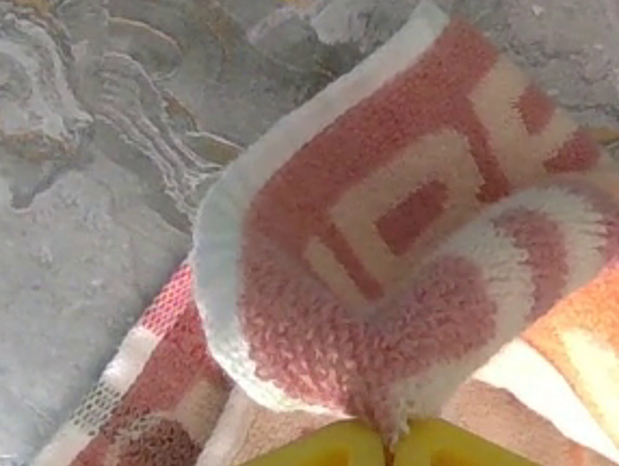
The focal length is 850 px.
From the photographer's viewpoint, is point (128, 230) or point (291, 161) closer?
point (291, 161)

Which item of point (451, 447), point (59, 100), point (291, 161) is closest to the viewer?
point (451, 447)

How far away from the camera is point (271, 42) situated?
0.178 m

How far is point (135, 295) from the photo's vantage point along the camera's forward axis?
0.185 m

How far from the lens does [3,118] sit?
0.571ft

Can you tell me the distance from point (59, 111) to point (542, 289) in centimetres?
10.6

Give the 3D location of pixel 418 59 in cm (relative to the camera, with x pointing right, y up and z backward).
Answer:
(2.2, 3.4, -16.4)

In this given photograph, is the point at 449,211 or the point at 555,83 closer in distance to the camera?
the point at 449,211

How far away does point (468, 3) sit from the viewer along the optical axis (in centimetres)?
18.3

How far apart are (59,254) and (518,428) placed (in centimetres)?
9.9

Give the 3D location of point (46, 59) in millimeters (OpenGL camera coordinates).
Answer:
(-53, 35, -173)

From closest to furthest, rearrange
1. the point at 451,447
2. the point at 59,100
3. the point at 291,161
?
the point at 451,447, the point at 291,161, the point at 59,100

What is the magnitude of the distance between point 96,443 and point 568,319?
0.339 feet

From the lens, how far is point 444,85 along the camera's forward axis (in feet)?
0.535

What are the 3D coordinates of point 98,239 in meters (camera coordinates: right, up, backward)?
(-0.044, -0.001, -0.181)

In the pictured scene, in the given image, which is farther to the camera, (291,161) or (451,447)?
(291,161)

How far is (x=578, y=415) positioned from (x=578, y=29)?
8.9 centimetres

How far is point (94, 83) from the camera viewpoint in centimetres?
17.5

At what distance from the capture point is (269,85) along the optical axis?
180 millimetres

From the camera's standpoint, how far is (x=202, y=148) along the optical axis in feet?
0.593

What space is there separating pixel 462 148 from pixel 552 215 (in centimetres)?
3.9

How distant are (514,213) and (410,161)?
35 millimetres

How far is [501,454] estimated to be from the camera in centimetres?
8.3
